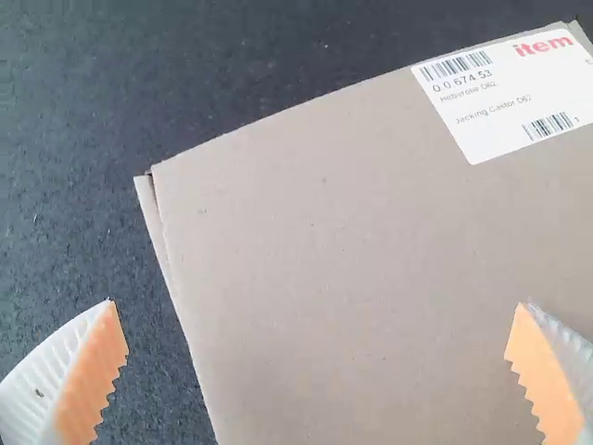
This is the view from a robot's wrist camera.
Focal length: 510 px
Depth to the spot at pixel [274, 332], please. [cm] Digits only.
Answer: 13.9
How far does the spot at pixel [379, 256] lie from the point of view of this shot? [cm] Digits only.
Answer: 14.3
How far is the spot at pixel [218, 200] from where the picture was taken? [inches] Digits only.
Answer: 6.0
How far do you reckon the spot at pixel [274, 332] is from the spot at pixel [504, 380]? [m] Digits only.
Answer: 0.066
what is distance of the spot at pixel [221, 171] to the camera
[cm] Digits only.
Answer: 15.5
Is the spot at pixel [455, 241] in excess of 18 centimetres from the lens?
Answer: No
